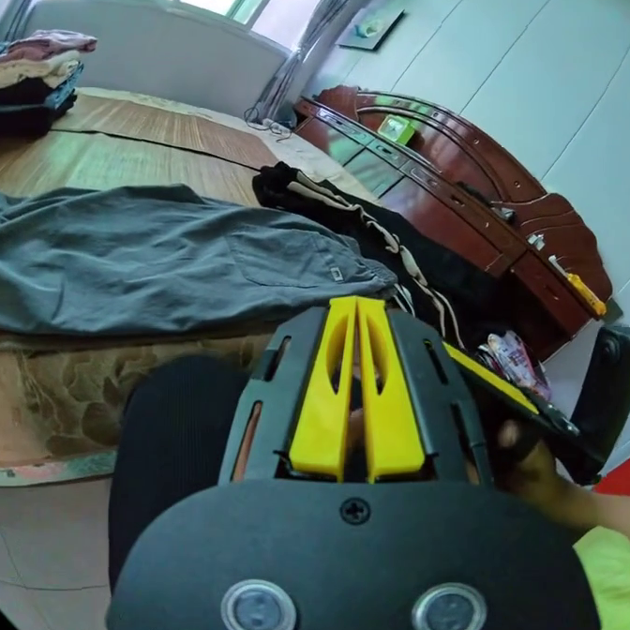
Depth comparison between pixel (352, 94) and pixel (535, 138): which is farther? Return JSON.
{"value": "pixel (352, 94)"}
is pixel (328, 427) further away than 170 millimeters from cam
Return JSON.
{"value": false}
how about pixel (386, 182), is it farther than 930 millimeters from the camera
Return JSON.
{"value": true}
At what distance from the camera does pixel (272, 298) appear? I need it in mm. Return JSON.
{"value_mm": 379}
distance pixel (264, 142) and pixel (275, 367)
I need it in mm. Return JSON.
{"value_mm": 1546}
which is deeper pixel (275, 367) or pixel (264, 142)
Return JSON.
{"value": "pixel (264, 142)"}
